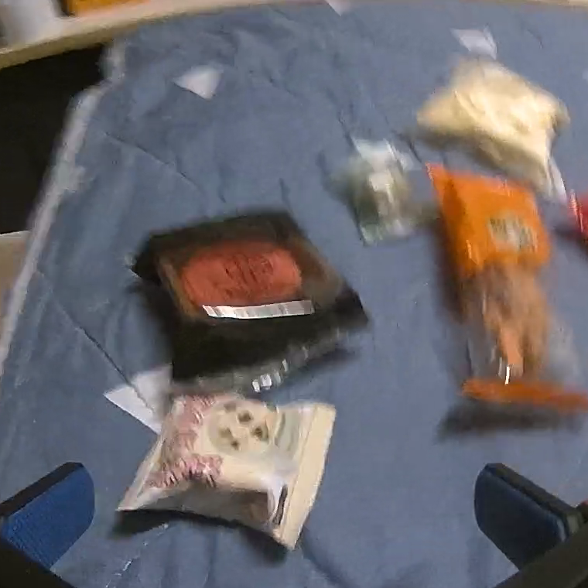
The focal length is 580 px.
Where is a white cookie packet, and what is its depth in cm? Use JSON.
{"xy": [232, 455], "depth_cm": 19.1}
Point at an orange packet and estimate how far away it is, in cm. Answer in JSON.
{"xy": [499, 265], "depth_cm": 23.6}
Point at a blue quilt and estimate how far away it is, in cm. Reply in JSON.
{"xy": [54, 312], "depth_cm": 27.0}
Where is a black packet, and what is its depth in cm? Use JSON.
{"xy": [244, 285], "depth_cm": 23.0}
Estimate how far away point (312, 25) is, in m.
0.430
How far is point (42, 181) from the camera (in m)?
0.667
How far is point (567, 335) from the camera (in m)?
0.246
